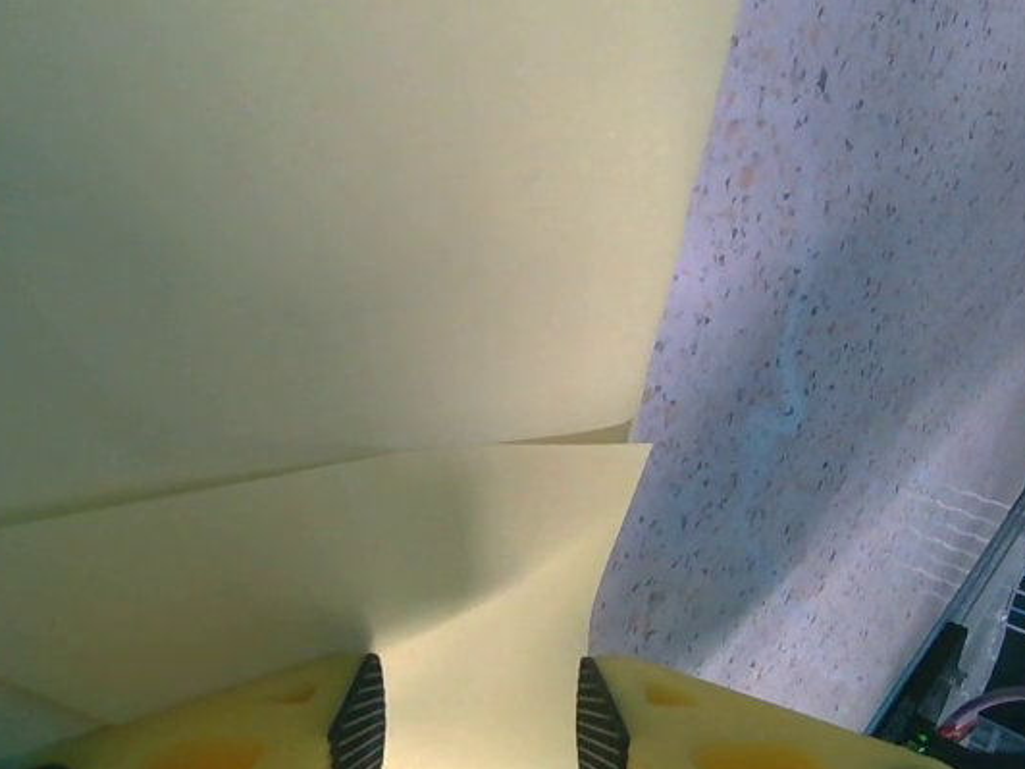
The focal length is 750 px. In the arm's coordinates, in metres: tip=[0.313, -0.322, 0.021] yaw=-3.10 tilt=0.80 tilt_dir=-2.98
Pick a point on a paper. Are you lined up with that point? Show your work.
Paper: at (276, 243)
Going straight down, the gripper lands at: (417, 647)
Error right in the image: about -0.016 m
Error up in the image: about 0.056 m
Image right, in the arm's axes = (cos(yaw), sin(yaw)) = (cos(-3.10), sin(-3.10)) = (-0.999, -0.042)
Image up, in the arm's axes = (-sin(yaw), cos(yaw)) = (0.042, -0.999)
Move = error right * image right + error up * image up = -0.016 * (-0.999, -0.042) + 0.056 * (0.042, -0.999) = (0.018, -0.055) m
New position = tip + move = (0.313, -0.322) + (0.018, -0.055) = (0.331, -0.377) m
Distance to move = sqrt(0.018^2 + (-0.055)^2) = 0.058 m
Lined up (within 0.02 m)? 0.058 >= 0.02, so no
